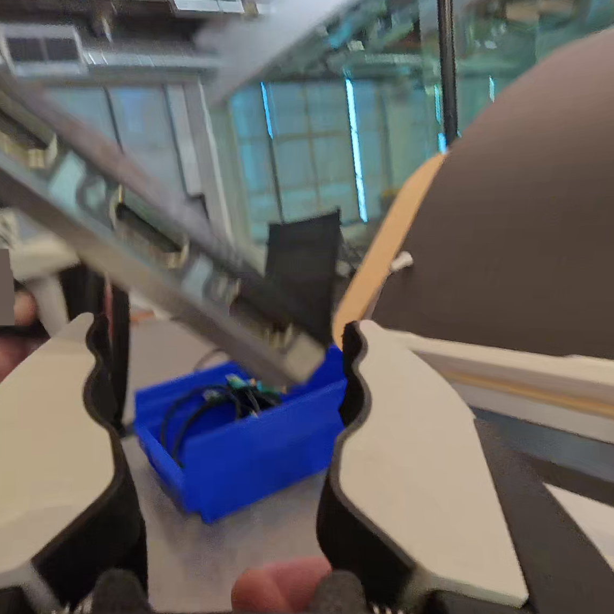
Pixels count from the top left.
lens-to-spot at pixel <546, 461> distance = 48.3 centimetres
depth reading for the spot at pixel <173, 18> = 459.4 centimetres
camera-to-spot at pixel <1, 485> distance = 6.0 centimetres
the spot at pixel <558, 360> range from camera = 26.7 centimetres
